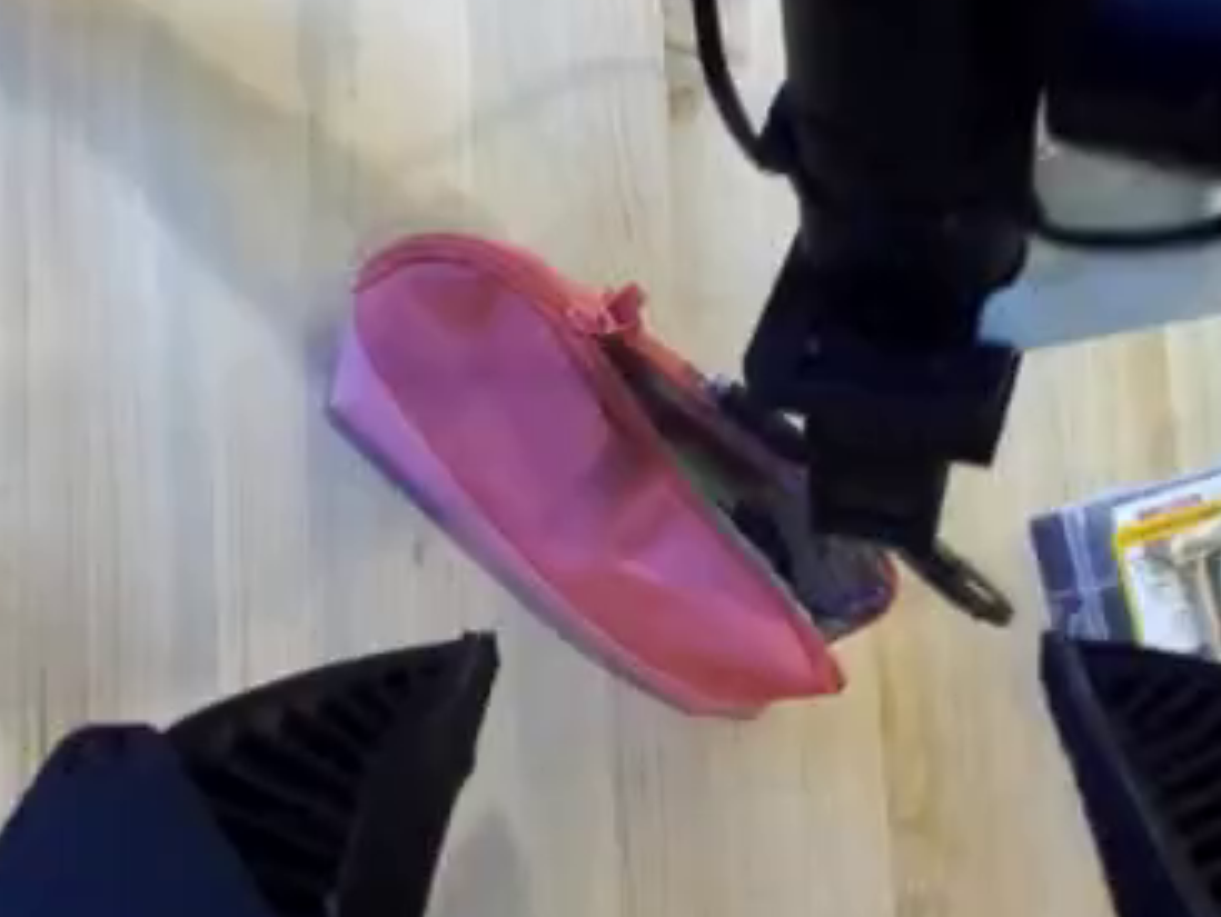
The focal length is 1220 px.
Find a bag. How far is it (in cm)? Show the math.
Location: (542, 475)
Edges: (372, 257), (842, 683)
Span in the image = √((842 − 372)² + (683 − 257)²) = 634 px
Actual span ≈ 22.9 cm
Depth = focal length × actual span ÷ span in the image = 1220 × 22.9 ÷ 634 = 44.1 cm
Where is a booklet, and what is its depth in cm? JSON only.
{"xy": [1169, 588], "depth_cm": 62.7}
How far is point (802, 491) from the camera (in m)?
0.45
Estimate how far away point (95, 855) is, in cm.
12.3
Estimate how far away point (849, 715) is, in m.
0.56
